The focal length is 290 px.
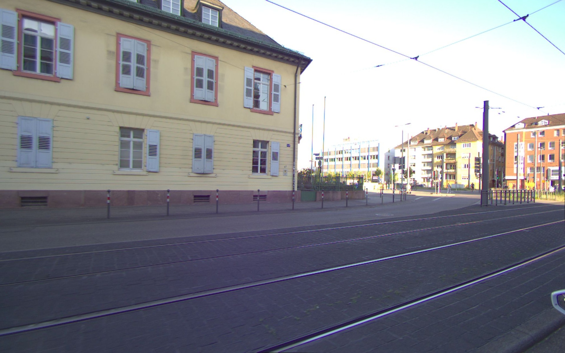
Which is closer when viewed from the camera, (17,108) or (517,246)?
(517,246)

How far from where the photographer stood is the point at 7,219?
938 centimetres

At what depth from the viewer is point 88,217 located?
1000cm

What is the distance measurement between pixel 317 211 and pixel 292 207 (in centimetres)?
168

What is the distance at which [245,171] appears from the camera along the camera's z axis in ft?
56.1

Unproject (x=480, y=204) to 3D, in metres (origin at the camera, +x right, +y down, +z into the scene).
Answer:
(11.59, 1.47, 17.13)

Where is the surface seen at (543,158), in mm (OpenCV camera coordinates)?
(70415, -5179, 78686)

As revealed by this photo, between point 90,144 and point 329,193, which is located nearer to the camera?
point 90,144

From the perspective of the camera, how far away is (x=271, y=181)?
18.0 meters

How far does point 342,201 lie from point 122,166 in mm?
12405

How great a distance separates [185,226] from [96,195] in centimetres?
702

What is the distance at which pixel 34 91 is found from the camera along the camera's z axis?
12.1 meters

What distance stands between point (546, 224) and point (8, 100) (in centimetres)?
2071

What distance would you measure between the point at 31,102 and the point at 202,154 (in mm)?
7289

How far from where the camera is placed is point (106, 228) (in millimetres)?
8339

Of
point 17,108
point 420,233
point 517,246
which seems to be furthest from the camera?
point 17,108

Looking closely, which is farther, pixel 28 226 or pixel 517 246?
pixel 28 226

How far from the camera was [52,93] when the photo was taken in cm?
1241

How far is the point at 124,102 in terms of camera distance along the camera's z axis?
1379 cm

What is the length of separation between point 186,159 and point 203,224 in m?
6.95

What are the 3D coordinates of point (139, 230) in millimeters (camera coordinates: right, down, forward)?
(-4129, 1404, 8233)

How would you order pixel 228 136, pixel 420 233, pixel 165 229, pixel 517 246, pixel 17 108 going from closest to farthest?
1. pixel 517 246
2. pixel 420 233
3. pixel 165 229
4. pixel 17 108
5. pixel 228 136

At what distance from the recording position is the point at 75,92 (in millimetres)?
12810
